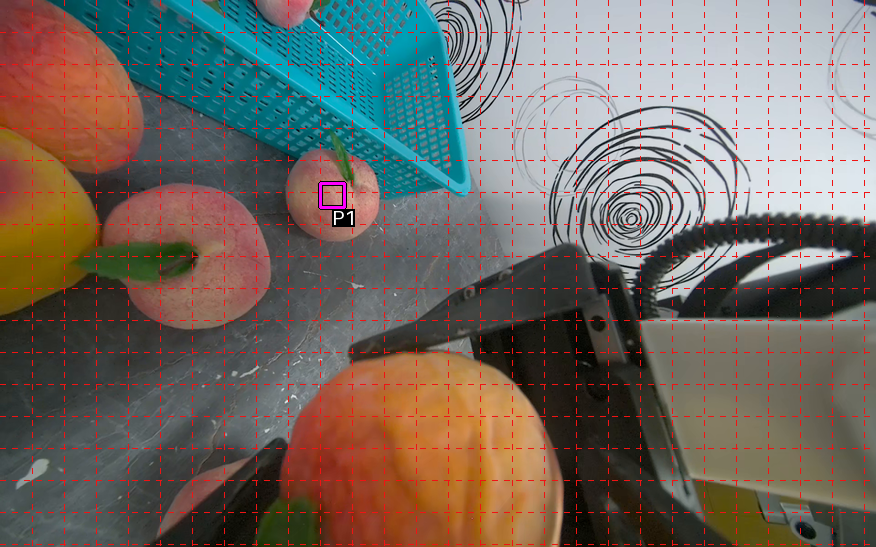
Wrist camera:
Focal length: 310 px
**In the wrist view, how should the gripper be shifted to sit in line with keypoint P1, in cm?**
left 8.2 centimetres, up 3.2 centimetres

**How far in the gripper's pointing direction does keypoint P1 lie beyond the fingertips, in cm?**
18.4 centimetres

